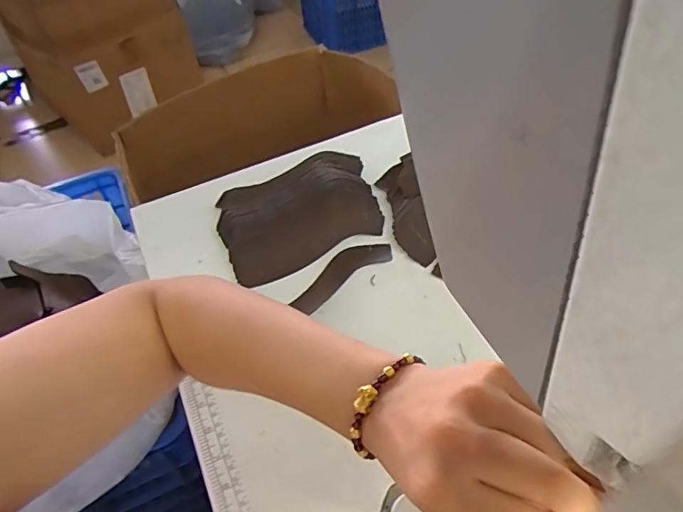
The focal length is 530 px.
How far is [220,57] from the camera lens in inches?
89.74

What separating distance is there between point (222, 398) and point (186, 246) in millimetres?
197

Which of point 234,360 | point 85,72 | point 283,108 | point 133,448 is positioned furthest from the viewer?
point 85,72

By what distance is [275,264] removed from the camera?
553mm

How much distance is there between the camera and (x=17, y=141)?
209.5cm

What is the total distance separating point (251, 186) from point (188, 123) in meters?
0.50

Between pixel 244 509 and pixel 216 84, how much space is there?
83.9 centimetres

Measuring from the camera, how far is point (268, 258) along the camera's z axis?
0.55 metres

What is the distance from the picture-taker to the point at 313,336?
0.936 ft

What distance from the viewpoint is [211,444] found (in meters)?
0.44

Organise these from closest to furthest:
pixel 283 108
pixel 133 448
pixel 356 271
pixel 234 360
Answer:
pixel 234 360 → pixel 356 271 → pixel 133 448 → pixel 283 108

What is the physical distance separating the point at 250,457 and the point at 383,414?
22.2 cm

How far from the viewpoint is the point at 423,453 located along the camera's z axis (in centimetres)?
19.7

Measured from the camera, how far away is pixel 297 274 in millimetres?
552

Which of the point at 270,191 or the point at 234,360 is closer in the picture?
the point at 234,360

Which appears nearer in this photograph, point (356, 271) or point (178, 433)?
point (356, 271)

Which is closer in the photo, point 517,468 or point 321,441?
point 517,468

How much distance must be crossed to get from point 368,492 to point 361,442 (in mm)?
172

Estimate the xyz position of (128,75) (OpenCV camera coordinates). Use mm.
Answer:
(-705, -597, 1764)

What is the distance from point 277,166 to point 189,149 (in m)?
0.48

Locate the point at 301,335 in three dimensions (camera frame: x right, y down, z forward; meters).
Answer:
(-0.022, 0.043, 0.290)

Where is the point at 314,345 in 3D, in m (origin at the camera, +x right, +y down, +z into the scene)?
(-0.014, 0.048, 0.282)

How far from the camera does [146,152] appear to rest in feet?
3.37
